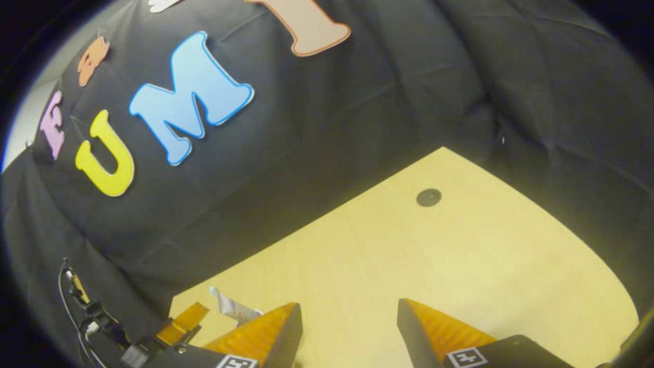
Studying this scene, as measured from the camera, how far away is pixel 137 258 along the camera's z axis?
0.70 m

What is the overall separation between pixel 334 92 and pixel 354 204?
1.037 ft

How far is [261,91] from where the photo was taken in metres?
0.51

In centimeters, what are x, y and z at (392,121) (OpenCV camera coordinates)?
(16.5, -19.1, 58.2)

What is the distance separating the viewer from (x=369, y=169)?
62.2cm

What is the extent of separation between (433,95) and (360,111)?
0.21 m

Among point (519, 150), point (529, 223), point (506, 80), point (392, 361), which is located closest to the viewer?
point (392, 361)

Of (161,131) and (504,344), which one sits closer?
(504,344)

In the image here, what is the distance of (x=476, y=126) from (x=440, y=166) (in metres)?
0.24

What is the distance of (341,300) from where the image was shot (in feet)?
1.14

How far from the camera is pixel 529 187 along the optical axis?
49.7 centimetres

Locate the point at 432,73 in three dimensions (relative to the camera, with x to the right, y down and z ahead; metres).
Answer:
(0.273, -0.353, 0.527)

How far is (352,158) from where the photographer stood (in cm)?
60.6

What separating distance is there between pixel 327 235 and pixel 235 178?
0.988ft

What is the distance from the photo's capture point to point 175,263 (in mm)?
713

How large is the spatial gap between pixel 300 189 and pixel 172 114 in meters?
0.44

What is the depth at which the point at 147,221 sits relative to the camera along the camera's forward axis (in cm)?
64.1

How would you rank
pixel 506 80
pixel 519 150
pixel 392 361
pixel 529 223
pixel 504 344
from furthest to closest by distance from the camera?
pixel 519 150 → pixel 506 80 → pixel 529 223 → pixel 392 361 → pixel 504 344

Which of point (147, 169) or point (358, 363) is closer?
point (358, 363)

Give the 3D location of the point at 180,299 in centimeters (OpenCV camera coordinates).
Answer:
(-49.7, 40.3, 57.3)

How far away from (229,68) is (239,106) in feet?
0.39

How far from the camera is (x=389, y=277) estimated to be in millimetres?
342

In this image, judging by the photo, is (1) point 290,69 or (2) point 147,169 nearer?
(1) point 290,69
